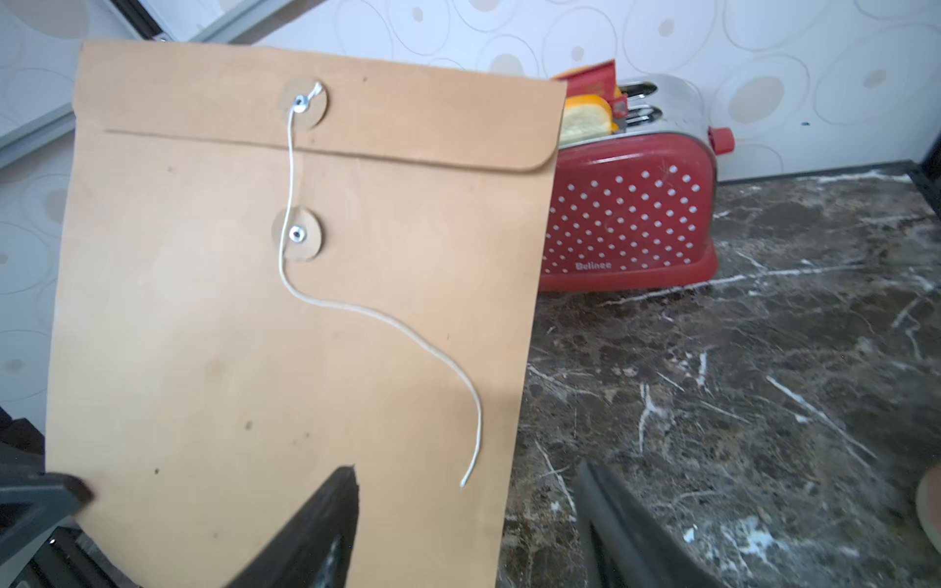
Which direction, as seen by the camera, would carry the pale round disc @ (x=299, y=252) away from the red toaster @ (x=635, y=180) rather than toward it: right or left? left
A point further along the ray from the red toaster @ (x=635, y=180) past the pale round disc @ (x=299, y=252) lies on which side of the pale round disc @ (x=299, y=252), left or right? left
